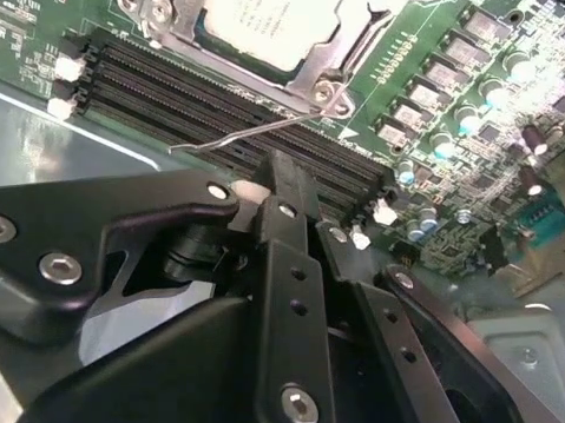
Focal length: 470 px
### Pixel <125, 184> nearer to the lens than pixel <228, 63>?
yes

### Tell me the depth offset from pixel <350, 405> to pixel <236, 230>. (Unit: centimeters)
3.5 cm

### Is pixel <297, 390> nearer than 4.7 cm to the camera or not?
no

